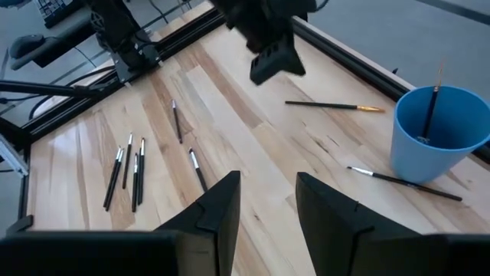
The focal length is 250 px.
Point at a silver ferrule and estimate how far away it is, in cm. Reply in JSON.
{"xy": [191, 152], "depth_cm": 49.0}
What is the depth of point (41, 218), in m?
0.512
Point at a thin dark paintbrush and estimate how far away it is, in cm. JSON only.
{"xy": [364, 172], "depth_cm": 37.0}
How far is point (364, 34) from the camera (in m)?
1.726
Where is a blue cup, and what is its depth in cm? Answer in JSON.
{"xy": [458, 133], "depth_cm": 28.8}
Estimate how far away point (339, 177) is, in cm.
37.9
